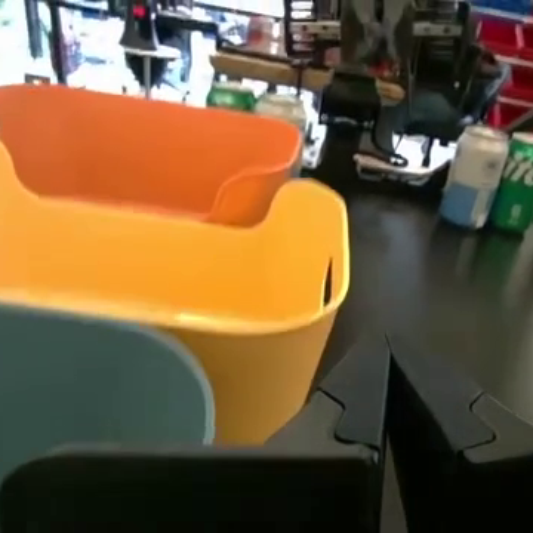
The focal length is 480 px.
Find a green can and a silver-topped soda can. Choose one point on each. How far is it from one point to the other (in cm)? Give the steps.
Green can: at (527, 171), depth ≈ 60.7 cm
Silver-topped soda can: at (480, 156), depth ≈ 59.3 cm
Offset in the image plane ≈ 6.6 cm
Depth offset = 60.7 - 59.3 = 1.4 cm
Total distance = √(offset in the image plane² + depth offset²) = √(6.6² + 1.4²) = 6.7 cm
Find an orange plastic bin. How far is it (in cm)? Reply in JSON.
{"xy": [175, 157], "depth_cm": 50.5}
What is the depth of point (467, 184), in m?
0.609
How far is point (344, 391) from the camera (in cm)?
7.4
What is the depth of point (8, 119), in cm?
42.8
